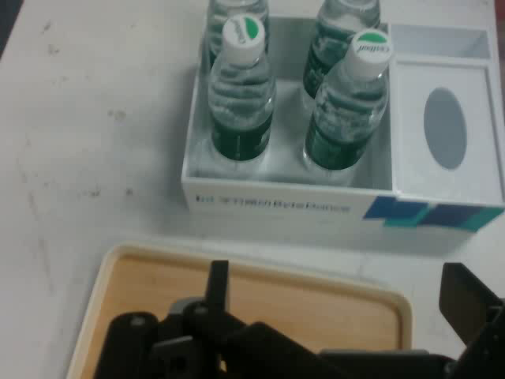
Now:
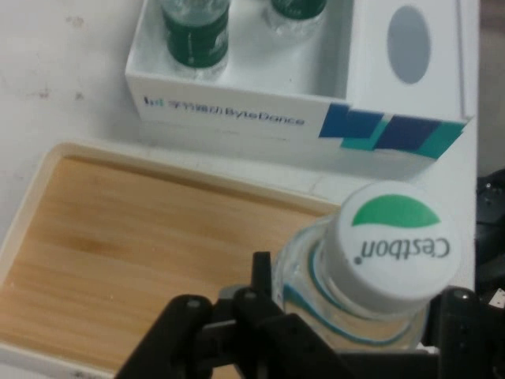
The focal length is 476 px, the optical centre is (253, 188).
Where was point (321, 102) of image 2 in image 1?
[369, 194]
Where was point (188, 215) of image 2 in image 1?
[245, 305]
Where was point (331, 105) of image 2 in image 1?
[378, 196]
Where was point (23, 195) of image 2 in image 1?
[84, 296]
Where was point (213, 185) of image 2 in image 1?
[265, 273]
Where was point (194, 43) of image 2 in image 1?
[241, 144]
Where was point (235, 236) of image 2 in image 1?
[292, 324]
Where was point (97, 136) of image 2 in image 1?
[149, 231]
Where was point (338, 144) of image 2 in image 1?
[382, 223]
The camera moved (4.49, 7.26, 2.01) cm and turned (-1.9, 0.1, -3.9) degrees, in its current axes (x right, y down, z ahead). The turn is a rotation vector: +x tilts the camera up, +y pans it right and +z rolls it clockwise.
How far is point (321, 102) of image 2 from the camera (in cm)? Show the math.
Same point in image 1: (369, 194)
Lens distortion: small
Corrected for the turn = (369, 194) rotated by (1.9, -0.1, 3.9) degrees = (368, 186)
Disparity in y = 186 - 102 = 84 px
Pixels from centre = 186 - 188 = -2 px
Depth = (focal length * move down - pixels from centre * move ahead) / disparity = (476 * 7.26 - (-2) * 2.01) / 84 = (3455.76 - (-4.02)) / 84 = 3459.78 / 84 = 41.2 cm
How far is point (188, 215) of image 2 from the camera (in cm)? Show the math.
Same point in image 1: (245, 305)
Lens distortion: small
Corrected for the turn = (245, 305) rotated by (1.9, -0.1, 3.9) degrees = (237, 288)
Disparity in y = 288 - 215 = 73 px
Pixels from centre = 288 - 188 = 100 px
Depth = (focal length * move down - pixels from centre * move ahead) / disparity = (476 * 7.26 - 100 * 2.01) / 73 = (3455.76 - 201) / 73 = 3254.76 / 73 = 44.6 cm
